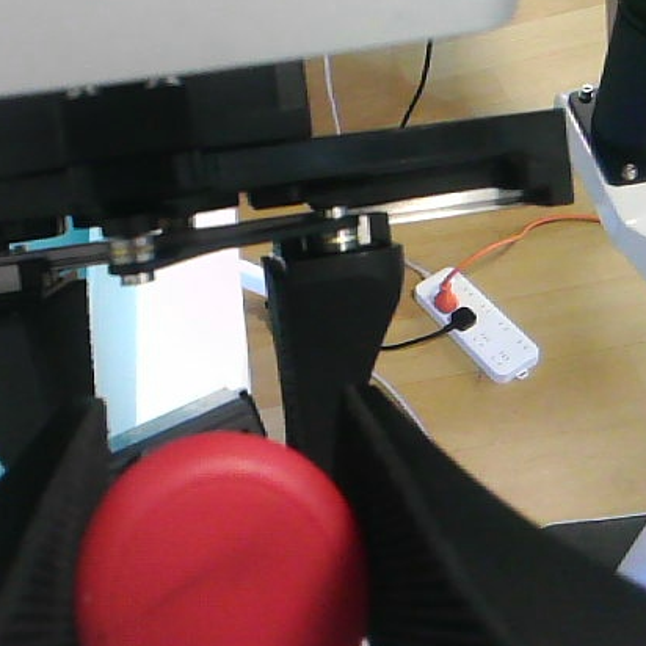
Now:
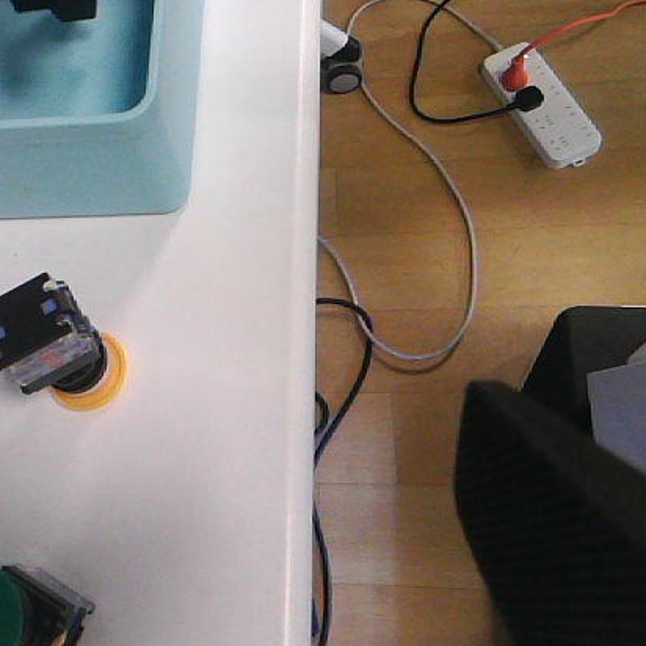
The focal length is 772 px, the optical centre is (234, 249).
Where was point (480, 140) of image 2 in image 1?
[426, 362]
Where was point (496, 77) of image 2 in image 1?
[429, 302]
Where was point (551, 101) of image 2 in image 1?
[484, 319]
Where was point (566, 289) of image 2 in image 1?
[540, 504]
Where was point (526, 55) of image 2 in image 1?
[452, 279]
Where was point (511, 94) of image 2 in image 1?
[447, 316]
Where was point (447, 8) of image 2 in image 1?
hidden
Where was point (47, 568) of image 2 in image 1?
out of view
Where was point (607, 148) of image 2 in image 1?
[546, 358]
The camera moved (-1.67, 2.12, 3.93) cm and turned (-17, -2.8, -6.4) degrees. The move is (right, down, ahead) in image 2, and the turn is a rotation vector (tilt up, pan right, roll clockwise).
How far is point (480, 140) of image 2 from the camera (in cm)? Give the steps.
Match in image 1: (426, 362)
Lens distortion: small
Corrected for the turn = (426, 362) rotated by (17, 2.8, 6.4) degrees = (465, 155)
Disparity in x = 465 - 480 = -15 px
Pixels from centre = 465 - 234 = 231 px
Depth = (focal length × move right - pixels from centre × move ahead) / disparity = (772 × (-1.67) - 231 × 3.93) / (-15) = (-1289.24 - 907.83) / (-15) = -2197.07 / (-15) = 146.5 cm
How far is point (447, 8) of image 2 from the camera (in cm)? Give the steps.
Match in image 1: hidden, so can't triangulate
Depth by eye ≈ 160.1 cm
